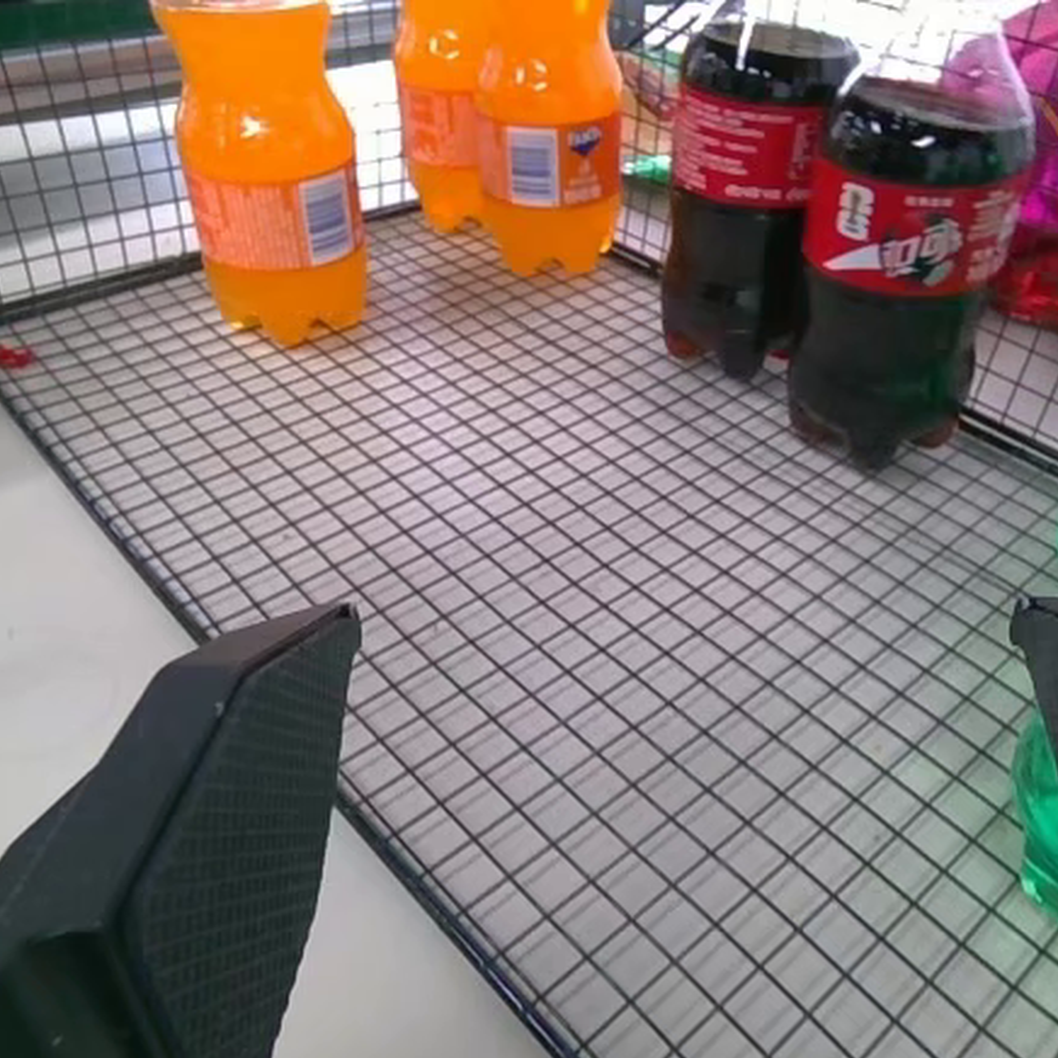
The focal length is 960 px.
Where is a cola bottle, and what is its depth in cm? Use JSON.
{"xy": [930, 132], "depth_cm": 26.1}
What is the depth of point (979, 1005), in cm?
19.9
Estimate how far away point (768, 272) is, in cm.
34.3
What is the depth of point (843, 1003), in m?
0.198
